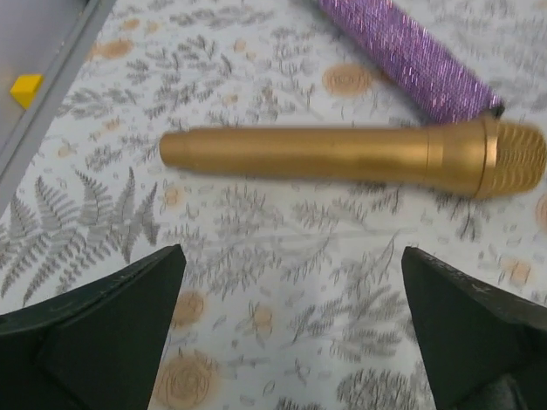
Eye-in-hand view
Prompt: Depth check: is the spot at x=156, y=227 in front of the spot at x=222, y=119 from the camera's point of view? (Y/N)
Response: Y

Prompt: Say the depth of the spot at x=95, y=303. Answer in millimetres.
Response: 90 mm

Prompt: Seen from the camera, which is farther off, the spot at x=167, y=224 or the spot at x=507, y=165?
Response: the spot at x=167, y=224

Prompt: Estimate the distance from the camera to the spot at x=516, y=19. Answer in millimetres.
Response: 308 mm

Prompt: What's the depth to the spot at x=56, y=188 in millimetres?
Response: 283 mm

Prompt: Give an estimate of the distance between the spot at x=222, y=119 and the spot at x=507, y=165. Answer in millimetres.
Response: 198 mm

